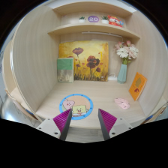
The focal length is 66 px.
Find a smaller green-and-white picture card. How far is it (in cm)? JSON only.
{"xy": [66, 70], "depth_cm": 60.3}
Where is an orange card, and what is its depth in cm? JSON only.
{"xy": [137, 85], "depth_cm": 36.8}
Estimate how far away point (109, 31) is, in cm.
38.4
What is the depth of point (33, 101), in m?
0.310
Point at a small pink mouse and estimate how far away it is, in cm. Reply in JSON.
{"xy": [122, 103], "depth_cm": 34.8}
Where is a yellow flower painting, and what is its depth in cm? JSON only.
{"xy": [88, 60], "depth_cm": 58.6}
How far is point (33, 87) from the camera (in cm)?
31.6
